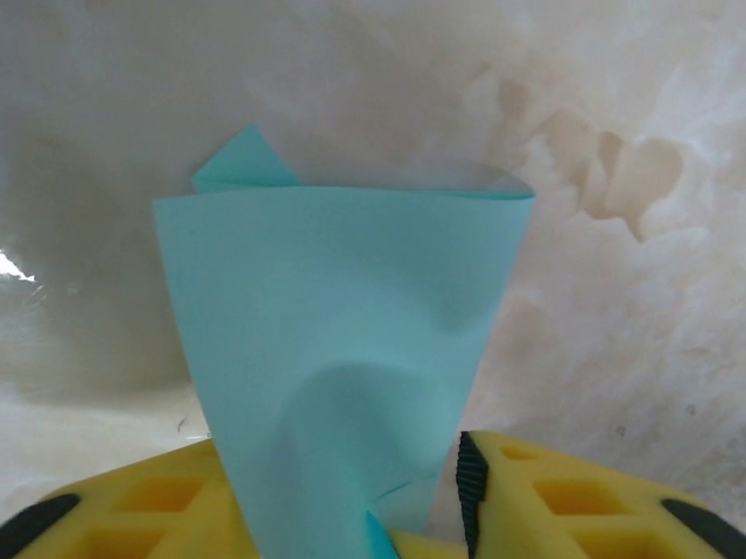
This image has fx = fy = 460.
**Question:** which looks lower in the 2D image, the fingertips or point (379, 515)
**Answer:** Point (379, 515)

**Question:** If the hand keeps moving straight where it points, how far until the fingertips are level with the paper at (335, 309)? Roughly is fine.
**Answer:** 1 centimetre

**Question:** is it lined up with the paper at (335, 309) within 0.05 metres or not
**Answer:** Yes

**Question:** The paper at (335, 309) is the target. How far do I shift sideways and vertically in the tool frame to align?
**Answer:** Left by 0.007 metres, then up by 0.027 metres

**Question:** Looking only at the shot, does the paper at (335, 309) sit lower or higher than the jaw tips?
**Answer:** Higher

